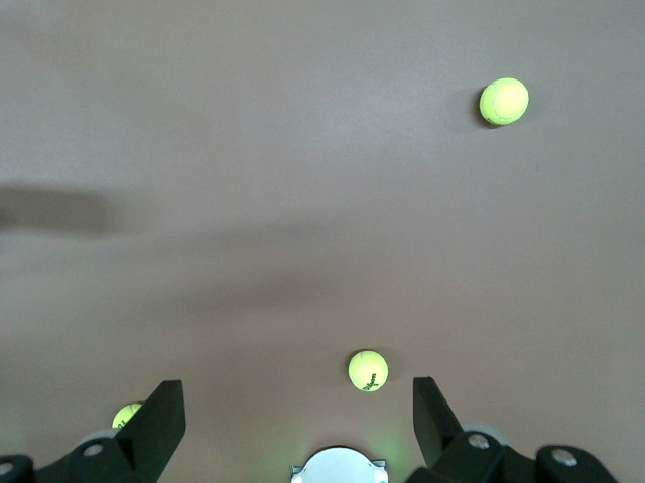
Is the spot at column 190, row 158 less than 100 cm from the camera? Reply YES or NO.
YES
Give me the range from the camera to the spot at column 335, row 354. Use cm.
About 71.0 cm from the camera.
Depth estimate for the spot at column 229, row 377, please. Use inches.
It's about 28.6 in away.
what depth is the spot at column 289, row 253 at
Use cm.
Approximately 67.1 cm.
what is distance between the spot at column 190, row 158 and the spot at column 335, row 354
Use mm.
Around 424 mm.
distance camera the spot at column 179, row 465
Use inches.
Looks like 30.4 in.
